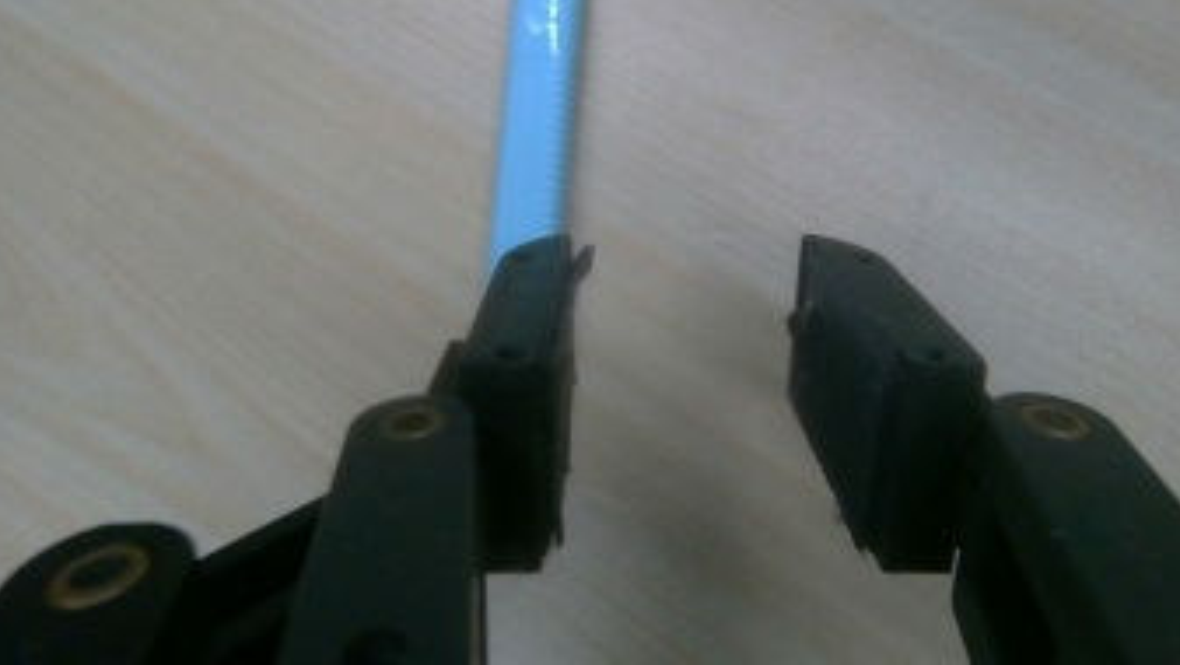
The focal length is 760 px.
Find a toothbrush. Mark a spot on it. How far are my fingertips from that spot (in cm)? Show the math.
Where the fingertips would meet: at (675, 289), depth ≈ 11.2 cm
Toothbrush: at (547, 22), depth ≈ 13.7 cm
Forward = object depth - fingertip depth = 13.7 - 11.2 = 2.5 cm
Right of the fingertips ≈ -2.1 cm
Down from the fingertips ≈ -4.6 cm
Distance = √(forward² + right² + down²) = √(2.5² + (-2.1)² + (-4.6)²) = 5.6 cm
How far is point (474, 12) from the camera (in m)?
0.146
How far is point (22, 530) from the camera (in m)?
0.145
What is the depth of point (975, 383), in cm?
7.0
